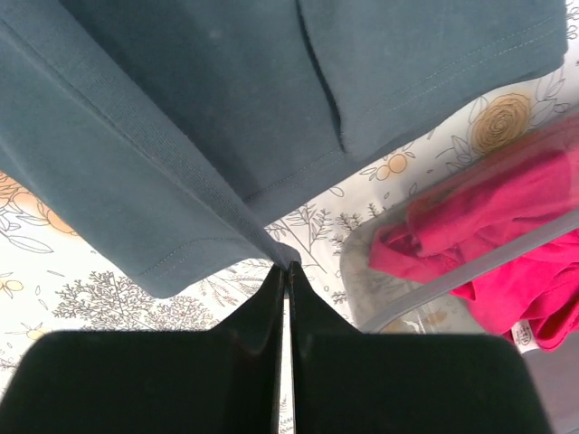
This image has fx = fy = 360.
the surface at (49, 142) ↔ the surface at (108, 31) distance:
5.1 cm
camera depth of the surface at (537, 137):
19.3 cm
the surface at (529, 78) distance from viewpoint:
17.9 cm
